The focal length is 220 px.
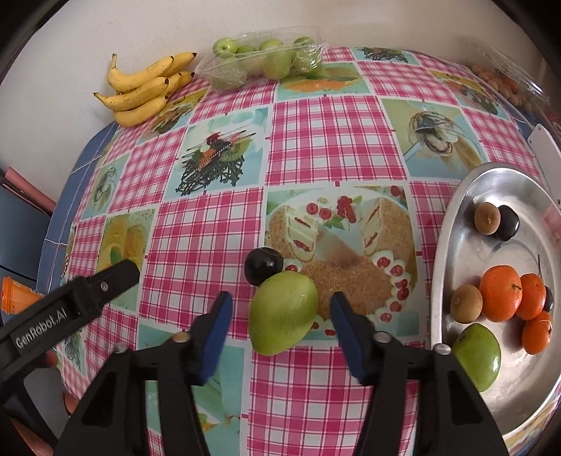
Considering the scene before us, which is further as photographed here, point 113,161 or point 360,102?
point 113,161

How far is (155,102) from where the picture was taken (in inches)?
11.47

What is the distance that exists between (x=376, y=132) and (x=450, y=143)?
8.4 centimetres

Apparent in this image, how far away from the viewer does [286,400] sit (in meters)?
0.120

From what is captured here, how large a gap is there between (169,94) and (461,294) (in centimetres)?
51.4

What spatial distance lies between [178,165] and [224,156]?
0.216 ft

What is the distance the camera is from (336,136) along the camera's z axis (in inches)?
7.23

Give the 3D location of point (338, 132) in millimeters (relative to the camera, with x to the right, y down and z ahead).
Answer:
(57, -105, 184)

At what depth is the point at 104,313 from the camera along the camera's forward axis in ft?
0.609

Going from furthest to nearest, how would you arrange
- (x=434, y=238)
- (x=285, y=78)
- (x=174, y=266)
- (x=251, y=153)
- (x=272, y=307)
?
(x=285, y=78)
(x=251, y=153)
(x=174, y=266)
(x=434, y=238)
(x=272, y=307)

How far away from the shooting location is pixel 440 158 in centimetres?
15.1

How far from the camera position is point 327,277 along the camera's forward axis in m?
0.145

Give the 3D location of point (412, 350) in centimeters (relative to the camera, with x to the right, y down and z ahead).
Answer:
(5.4, 4.4, 6.7)

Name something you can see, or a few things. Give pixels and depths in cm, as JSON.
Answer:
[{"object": "tablecloth", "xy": [326, 140], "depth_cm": 18.5}, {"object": "metal tray", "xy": [452, 225], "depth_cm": 10.3}, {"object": "green mango", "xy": [282, 312], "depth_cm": 11.0}, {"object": "dark plum", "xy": [263, 266], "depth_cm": 13.5}]

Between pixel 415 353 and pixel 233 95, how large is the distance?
340mm

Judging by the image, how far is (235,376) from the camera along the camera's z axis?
0.134m

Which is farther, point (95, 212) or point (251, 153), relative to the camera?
point (95, 212)

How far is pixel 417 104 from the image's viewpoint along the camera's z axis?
176 mm
